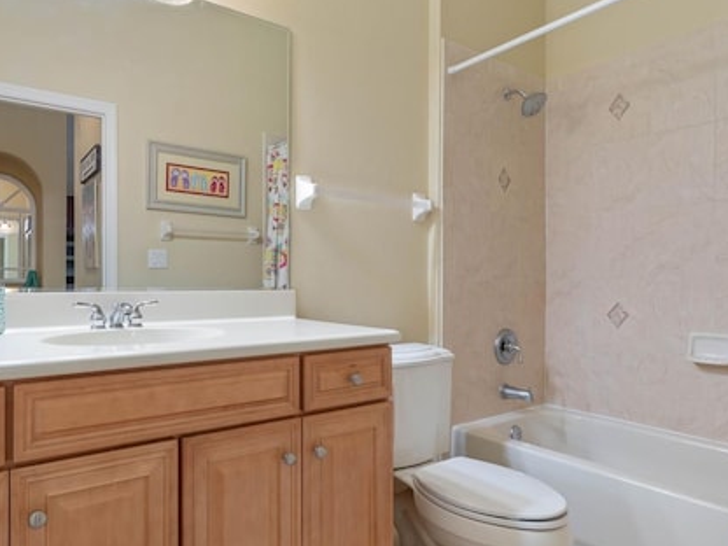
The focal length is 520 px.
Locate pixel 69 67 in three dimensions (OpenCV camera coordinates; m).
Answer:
(-0.83, -0.58, 1.37)

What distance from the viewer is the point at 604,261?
2.51m

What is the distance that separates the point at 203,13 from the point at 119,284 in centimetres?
92

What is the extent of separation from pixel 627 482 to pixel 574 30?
2013 mm

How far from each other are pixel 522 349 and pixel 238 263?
4.87 feet

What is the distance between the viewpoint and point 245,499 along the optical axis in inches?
43.6

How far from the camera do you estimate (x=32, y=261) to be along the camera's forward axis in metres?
1.31

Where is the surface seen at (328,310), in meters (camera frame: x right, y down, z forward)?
(-0.14, 0.14, 1.93)

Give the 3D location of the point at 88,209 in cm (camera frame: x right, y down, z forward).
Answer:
(-79, -18, 140)

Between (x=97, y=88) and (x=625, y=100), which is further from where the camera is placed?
(x=625, y=100)

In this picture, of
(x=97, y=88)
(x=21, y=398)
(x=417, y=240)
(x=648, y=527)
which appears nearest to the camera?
(x=21, y=398)

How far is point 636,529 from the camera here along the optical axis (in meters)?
1.75

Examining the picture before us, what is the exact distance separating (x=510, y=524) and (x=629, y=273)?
1.44m

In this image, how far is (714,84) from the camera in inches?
87.5

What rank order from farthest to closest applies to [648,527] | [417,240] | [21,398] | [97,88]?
1. [417,240]
2. [648,527]
3. [97,88]
4. [21,398]

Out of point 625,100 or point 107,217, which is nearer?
point 107,217

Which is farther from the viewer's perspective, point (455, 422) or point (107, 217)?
point (455, 422)

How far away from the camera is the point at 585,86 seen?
2595 mm

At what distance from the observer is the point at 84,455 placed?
2.89 feet

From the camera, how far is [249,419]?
3.66 ft

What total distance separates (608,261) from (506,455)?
1.02 m

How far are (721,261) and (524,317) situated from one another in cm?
77

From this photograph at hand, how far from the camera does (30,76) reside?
1304 mm
